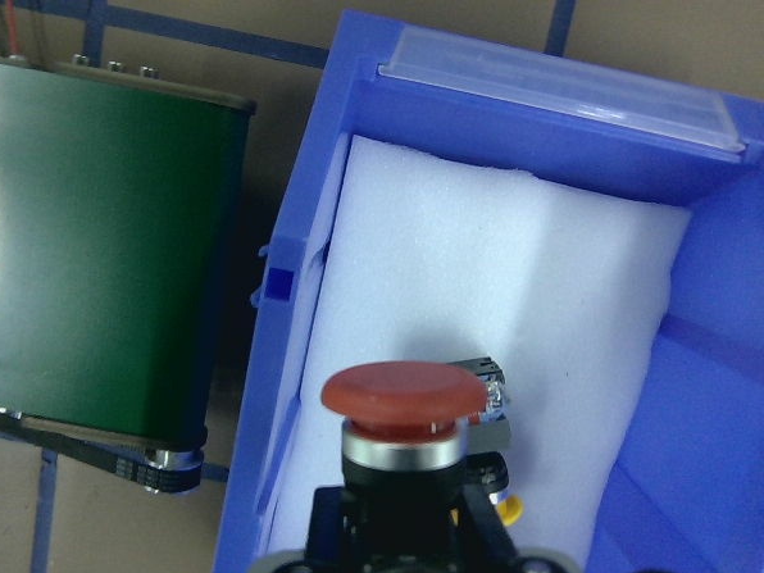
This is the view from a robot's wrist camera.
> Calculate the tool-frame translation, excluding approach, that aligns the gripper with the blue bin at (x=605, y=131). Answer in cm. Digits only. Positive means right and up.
9.3, 12.3
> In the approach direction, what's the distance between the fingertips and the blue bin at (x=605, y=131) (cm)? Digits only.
10.6
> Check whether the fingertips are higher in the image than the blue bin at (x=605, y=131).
no
